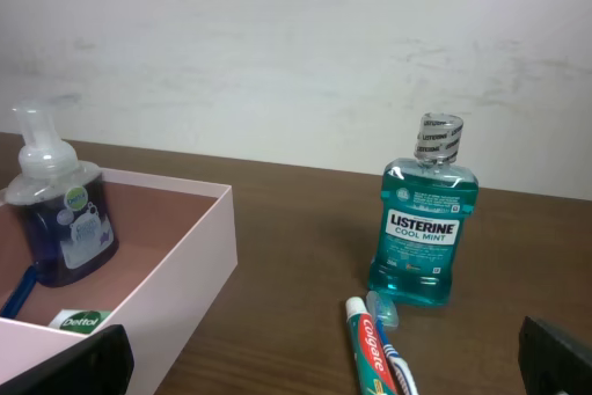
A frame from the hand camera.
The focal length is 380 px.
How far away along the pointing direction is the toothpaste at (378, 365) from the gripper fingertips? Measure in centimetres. Something like 12.9 cm.
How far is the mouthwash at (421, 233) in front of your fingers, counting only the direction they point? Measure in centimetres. About 20.8 cm along the axis.
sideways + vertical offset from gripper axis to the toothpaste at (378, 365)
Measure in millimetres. You'd move 48 mm right and 146 mm down.
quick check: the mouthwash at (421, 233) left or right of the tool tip Hmm, right.
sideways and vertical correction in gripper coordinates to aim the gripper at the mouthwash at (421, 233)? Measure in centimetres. Shift 9.2 cm right and 8.0 cm down.
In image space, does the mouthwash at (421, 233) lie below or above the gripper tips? In the picture, the mouthwash at (421, 233) is above the gripper tips.
